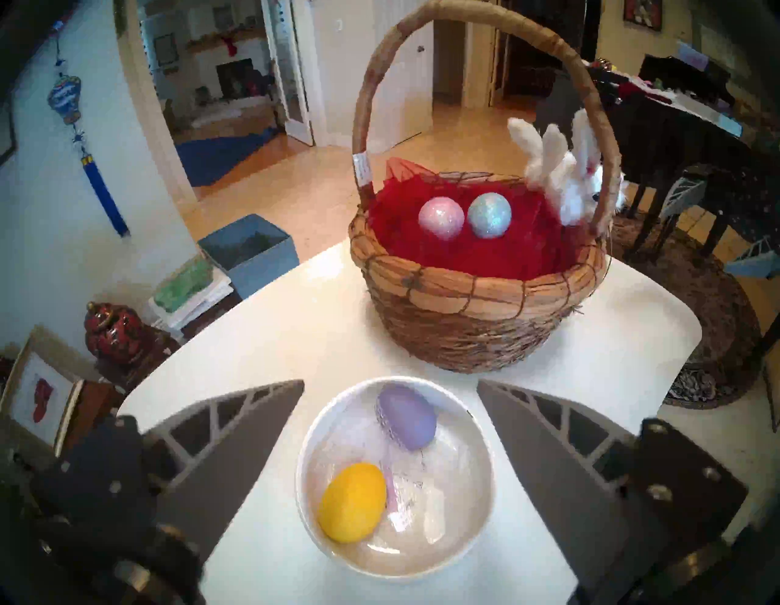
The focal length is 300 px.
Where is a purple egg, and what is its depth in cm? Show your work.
Pixel: (405, 416)
Endpoints: (380, 391), (432, 441)
Apparent span = √((432 - 380)² + (441 - 391)²) = 72 px
Real span ≈ 5.4 cm
Depth = focal length · real span / apparent span = 300 · 5.4 / 72 = 22.5 cm
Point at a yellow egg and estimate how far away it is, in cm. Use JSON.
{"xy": [351, 502], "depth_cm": 17.8}
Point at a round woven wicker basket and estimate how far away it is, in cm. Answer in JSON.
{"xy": [472, 312], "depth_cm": 20.8}
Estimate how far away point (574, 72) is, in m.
0.162
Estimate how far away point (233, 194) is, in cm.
248.3
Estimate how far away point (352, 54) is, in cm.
241.4
